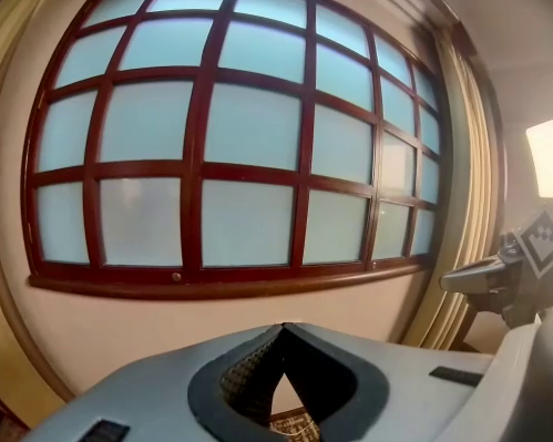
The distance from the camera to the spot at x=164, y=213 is 14 in.
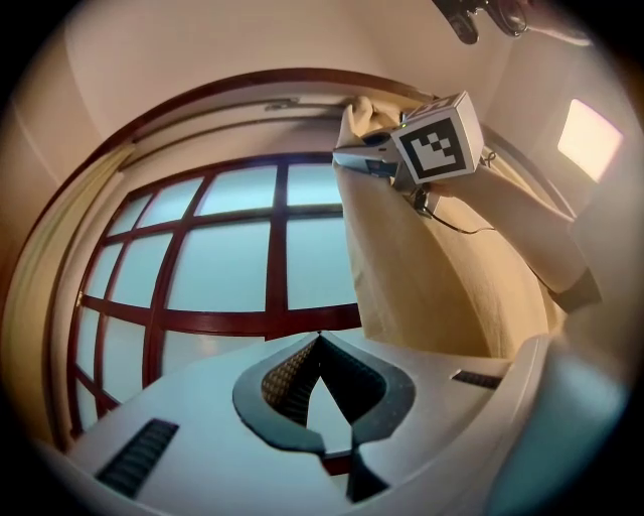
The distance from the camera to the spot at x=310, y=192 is 16 in.
